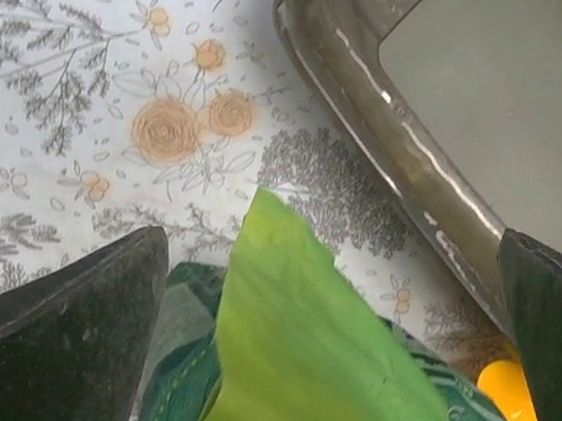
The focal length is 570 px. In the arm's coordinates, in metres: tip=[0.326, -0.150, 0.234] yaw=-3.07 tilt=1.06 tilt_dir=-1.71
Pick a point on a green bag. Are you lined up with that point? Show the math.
Green bag: at (289, 402)
Where the gripper would land if it went straight down: (272, 247)
Gap right in the picture ≈ -0.004 m
Gap up in the picture ≈ -0.045 m
Picture right, in the arm's axes = (cos(yaw), sin(yaw)) = (cos(-3.07), sin(-3.07)) = (-0.997, -0.072)
Picture up, in the arm's axes = (-sin(yaw), cos(yaw)) = (0.072, -0.997)
Move = gap right × picture right + gap up × picture up = -0.004 × (-0.997, -0.072) + (-0.045) × (0.072, -0.997) = (0.001, 0.045) m
Goal = tip + move = (0.326, -0.150) + (0.001, 0.045) = (0.327, -0.105) m
Length of the move = √(0.001² + 0.045²) = 0.045 m
Lined up (within 0.02 m)? 0.045 ≥ 0.02, so no
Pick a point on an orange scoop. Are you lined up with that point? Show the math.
Orange scoop: at (503, 383)
Where the gripper would land if it went straight down: (272, 247)
Gap right in the picture ≈ 0.174 m
Gap up in the picture ≈ -0.081 m
Picture right, in the arm's axes = (cos(yaw), sin(yaw)) = (cos(-3.07), sin(-3.07)) = (-0.997, -0.072)
Picture up, in the arm's axes = (-sin(yaw), cos(yaw)) = (0.072, -0.997)
Move = gap right × picture right + gap up × picture up = 0.174 × (-0.997, -0.072) + (-0.081) × (0.072, -0.997) = (-0.179, 0.068) m
Goal = tip + move = (0.326, -0.150) + (-0.179, 0.068) = (0.147, -0.082) m
Length of the move = √((-0.179)² + 0.068²) = 0.191 m
Lined up (within 0.02 m)? 0.191 ≥ 0.02, so no
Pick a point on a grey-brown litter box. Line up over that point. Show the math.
Grey-brown litter box: at (532, 61)
Where the gripper would land if it went straight down: (272, 247)
Gap right in the picture ≈ 0.230 m
Gap up in the picture ≈ 0.145 m
Picture right, in the arm's axes = (cos(yaw), sin(yaw)) = (cos(-3.07), sin(-3.07)) = (-0.997, -0.072)
Picture up, in the arm's axes = (-sin(yaw), cos(yaw)) = (0.072, -0.997)
Move = gap right × picture right + gap up × picture up = 0.230 × (-0.997, -0.072) + 0.145 × (0.072, -0.997) = (-0.219, -0.161) m
Goal = tip + move = (0.326, -0.150) + (-0.219, -0.161) = (0.107, -0.311) m
Length of the move = √((-0.219)² + (-0.161)²) = 0.272 m
Lined up already (within 0.02 m)? 0.272 ≥ 0.02, so no
